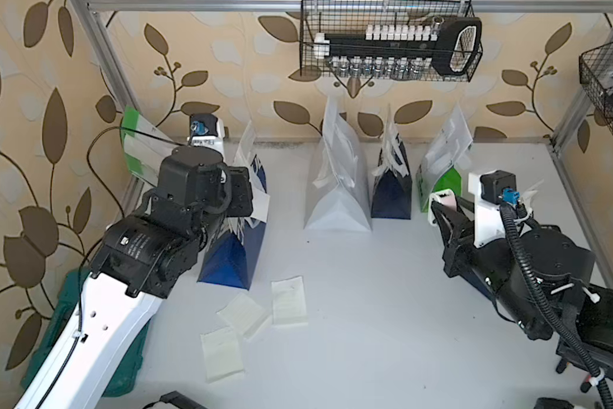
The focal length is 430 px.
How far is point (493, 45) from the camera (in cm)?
103.6
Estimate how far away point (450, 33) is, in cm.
82.8
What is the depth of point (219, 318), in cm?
90.9
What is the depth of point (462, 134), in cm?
89.9
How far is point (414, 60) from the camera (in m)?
0.888
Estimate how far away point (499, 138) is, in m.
1.257
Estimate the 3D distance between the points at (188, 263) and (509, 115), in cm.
101.6
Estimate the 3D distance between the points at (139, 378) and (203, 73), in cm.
70.7
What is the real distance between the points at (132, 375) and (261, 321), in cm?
25.6
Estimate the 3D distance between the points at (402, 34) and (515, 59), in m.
0.400
